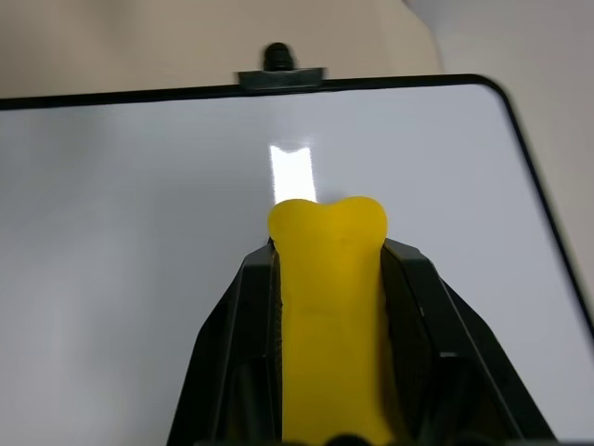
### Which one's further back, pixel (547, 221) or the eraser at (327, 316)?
The farther one is pixel (547, 221).

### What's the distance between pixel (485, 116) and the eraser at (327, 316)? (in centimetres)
I get 9.3 cm.

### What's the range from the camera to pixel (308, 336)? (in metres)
Around 0.085 m.

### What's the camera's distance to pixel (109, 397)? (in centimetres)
That's 9.3 cm.

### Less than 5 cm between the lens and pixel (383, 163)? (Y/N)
N

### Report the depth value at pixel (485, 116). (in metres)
The depth is 0.127 m.

